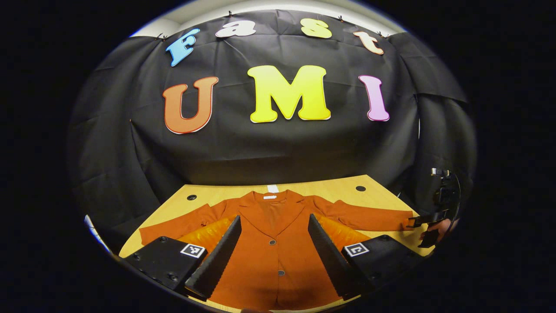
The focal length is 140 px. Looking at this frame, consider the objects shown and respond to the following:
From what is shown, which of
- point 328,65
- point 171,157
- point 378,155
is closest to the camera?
point 328,65

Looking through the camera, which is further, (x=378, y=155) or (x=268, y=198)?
(x=378, y=155)

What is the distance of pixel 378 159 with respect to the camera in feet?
2.245

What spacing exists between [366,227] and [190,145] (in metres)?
0.817

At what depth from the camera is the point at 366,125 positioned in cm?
58.7

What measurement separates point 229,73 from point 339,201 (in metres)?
0.800

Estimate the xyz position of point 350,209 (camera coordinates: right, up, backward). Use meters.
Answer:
(0.285, -0.220, -0.452)

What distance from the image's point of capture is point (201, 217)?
1.406 ft

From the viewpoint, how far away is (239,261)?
9.64 inches

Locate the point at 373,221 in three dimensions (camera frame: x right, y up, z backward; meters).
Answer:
(0.336, -0.248, -0.352)

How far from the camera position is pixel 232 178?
685mm

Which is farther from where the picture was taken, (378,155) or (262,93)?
(378,155)

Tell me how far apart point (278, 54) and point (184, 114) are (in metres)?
0.550

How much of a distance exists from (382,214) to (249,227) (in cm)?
48.5

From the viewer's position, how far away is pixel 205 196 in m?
0.603

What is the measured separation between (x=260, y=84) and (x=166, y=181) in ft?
2.693

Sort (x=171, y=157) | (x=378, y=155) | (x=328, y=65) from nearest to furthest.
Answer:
(x=328, y=65) → (x=171, y=157) → (x=378, y=155)

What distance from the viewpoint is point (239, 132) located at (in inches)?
22.76

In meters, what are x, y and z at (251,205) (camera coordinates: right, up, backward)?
(-0.106, -0.217, -0.535)

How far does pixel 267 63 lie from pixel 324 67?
0.862 ft

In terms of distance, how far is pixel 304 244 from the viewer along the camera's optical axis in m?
0.303

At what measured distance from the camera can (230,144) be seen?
593mm

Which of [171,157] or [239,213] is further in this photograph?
[171,157]
